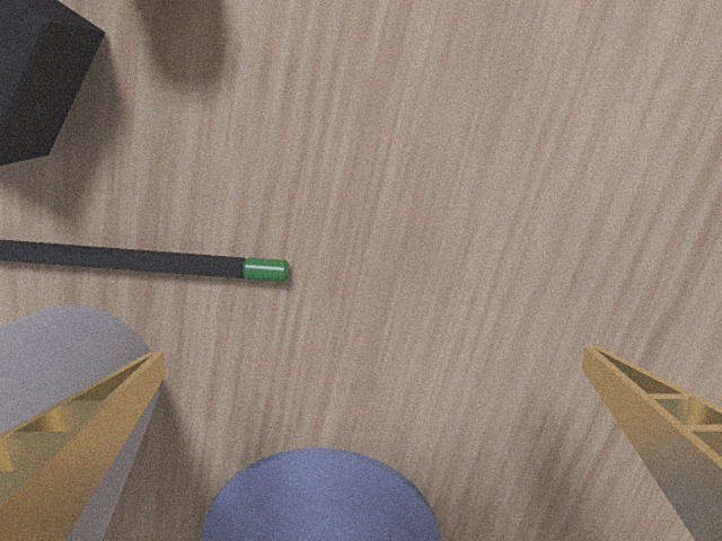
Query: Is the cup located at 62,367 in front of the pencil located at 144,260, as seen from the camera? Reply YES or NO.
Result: YES
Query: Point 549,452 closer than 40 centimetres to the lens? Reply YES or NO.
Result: YES
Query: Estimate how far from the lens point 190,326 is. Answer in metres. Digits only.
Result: 0.182
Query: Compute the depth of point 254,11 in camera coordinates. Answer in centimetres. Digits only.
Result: 14.8
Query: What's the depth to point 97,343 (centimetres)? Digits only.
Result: 16.1
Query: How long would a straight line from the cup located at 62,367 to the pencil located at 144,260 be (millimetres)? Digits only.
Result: 41
